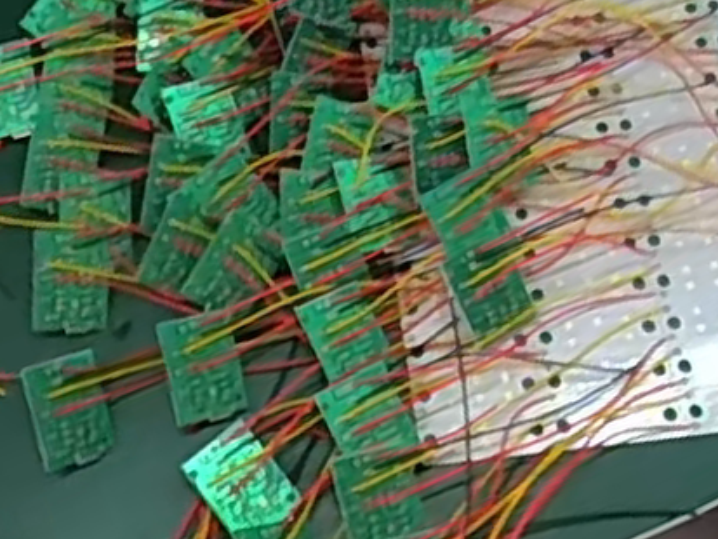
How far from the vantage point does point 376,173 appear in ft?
1.362

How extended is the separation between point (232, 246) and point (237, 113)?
0.057 meters

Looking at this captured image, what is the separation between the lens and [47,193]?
408mm

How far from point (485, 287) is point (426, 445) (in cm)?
5.8

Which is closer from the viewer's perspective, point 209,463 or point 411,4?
point 209,463

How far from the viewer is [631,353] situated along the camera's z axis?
40.4 cm

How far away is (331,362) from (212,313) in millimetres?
45

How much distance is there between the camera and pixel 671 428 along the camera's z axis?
396 mm

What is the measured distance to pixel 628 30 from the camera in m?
0.441

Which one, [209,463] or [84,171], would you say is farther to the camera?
[84,171]

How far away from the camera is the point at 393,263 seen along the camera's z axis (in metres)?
0.412

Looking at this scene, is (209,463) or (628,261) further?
(628,261)

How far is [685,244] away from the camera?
1.364ft

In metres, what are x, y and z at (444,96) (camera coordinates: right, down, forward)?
(0.032, -0.065, 0.422)

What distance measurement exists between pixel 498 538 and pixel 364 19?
0.202 m

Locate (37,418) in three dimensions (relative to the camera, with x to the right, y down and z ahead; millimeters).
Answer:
(-108, 50, 378)

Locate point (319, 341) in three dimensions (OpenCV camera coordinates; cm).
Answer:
(-1.4, 2.5, 39.2)

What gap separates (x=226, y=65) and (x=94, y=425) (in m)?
0.142

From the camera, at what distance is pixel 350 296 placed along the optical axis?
0.398 m

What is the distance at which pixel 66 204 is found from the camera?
407 mm
